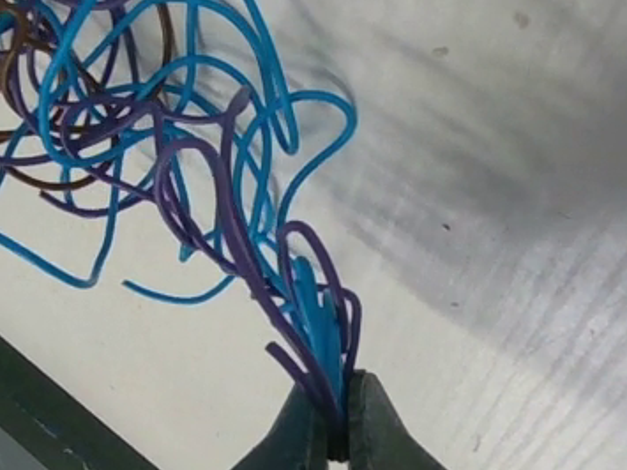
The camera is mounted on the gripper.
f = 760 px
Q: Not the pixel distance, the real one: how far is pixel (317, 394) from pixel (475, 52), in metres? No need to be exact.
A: 0.06 m
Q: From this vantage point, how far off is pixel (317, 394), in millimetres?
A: 123 mm
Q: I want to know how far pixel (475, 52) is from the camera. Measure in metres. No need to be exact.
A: 0.13 m
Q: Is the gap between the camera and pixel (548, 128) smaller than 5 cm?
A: No
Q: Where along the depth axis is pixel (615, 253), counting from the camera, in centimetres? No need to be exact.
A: 13 cm
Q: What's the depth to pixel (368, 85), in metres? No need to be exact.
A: 0.14 m
